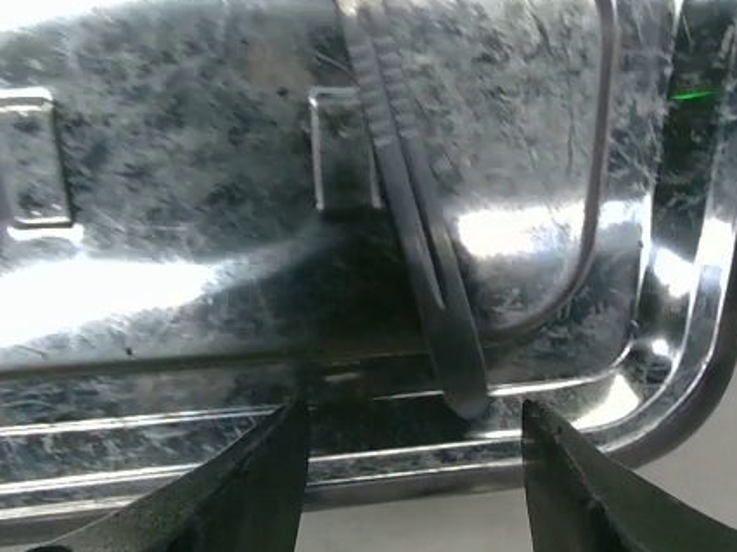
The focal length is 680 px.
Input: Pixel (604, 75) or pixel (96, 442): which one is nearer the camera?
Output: pixel (604, 75)
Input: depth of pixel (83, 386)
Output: approx. 156 mm
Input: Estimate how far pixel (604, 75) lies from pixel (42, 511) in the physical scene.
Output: approx. 160 mm
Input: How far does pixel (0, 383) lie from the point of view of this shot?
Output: approx. 154 mm
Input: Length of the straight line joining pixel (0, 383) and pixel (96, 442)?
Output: approx. 23 mm
